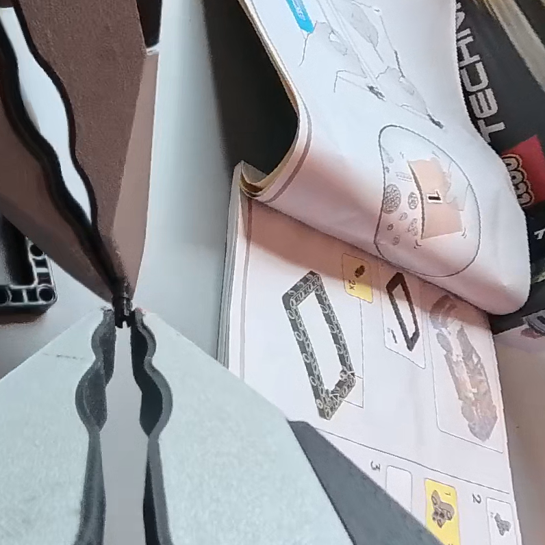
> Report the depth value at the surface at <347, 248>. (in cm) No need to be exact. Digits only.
30
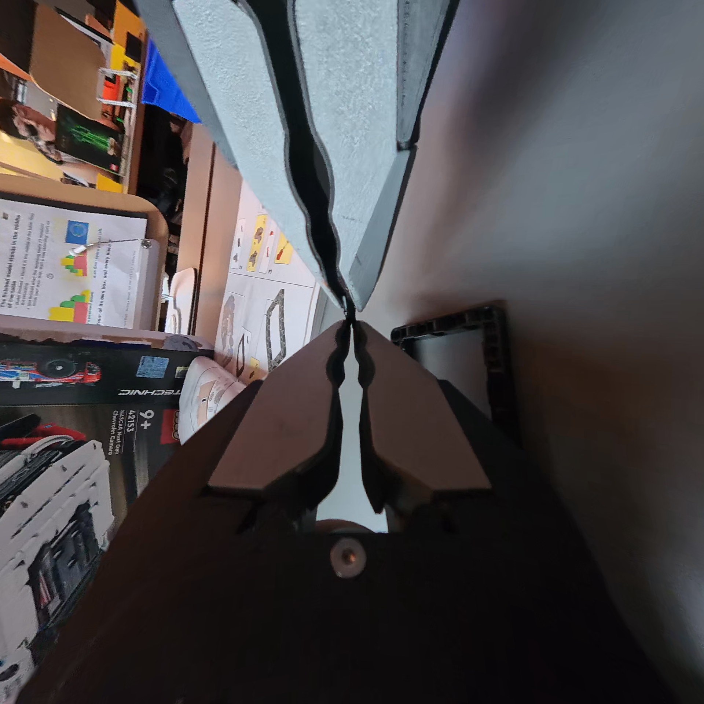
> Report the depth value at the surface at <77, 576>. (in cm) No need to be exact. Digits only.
28
